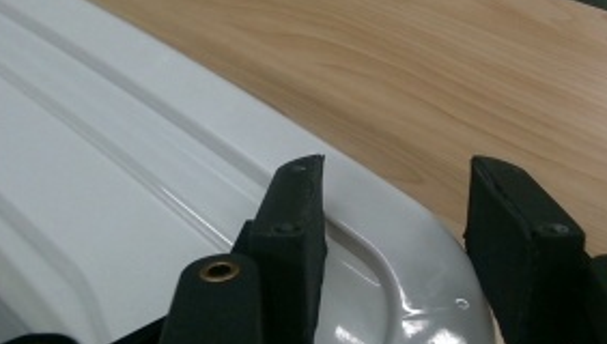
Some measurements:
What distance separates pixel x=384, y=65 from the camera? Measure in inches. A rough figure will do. 12in, roughly.
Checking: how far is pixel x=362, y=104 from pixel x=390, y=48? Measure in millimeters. About 51mm apart.
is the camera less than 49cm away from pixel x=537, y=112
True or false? True.
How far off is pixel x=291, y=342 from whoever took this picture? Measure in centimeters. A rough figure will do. Depth: 8cm.
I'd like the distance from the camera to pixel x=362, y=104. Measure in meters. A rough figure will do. The depth is 0.29m.
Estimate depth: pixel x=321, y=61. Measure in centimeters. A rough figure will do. The camera is 32cm from pixel x=321, y=61.
